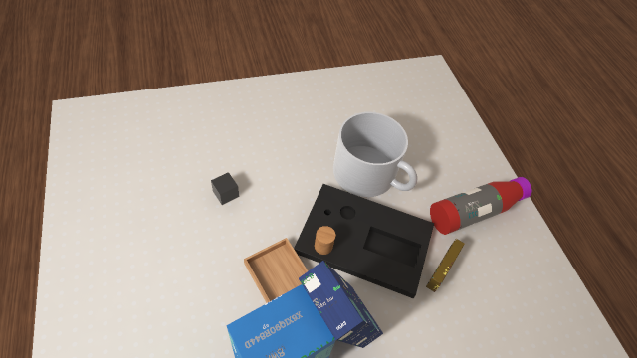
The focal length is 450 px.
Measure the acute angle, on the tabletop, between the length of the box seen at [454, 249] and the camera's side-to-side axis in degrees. 55
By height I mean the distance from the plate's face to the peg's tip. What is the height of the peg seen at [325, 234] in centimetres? 2.9
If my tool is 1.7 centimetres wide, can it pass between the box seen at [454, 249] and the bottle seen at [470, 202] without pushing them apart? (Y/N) N
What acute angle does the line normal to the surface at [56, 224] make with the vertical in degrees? 0
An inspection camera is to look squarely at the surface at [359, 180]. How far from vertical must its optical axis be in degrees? 90
